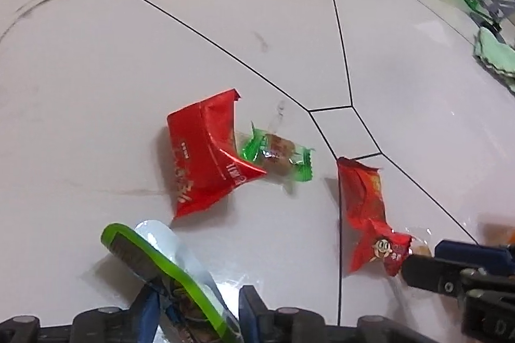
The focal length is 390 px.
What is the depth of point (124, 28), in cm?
26.7
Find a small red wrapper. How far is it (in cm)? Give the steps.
Pixel: (209, 167)
Opposite edges: (189, 105), (222, 197)
Size in pixels = sqrt((222 - 189)^2 + (197 - 105)^2) = 98 px
Physical size ≈ 4.9 cm
Distance = focal length * physical size / size in pixels = 390 * 4.9 / 98 = 19.5 cm
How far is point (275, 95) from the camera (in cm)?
26.4
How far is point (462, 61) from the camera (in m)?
0.39
